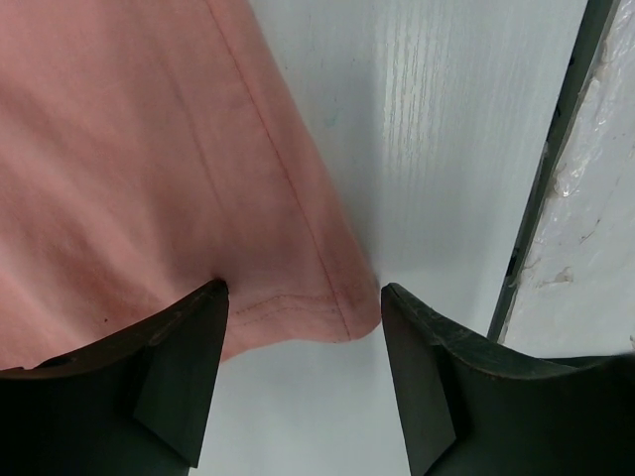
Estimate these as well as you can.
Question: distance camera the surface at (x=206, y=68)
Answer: 11.0 centimetres

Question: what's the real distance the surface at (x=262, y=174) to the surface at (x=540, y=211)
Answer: 10.6 centimetres

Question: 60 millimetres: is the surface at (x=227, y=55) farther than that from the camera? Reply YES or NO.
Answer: YES

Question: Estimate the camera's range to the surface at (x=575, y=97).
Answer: 12.7 centimetres

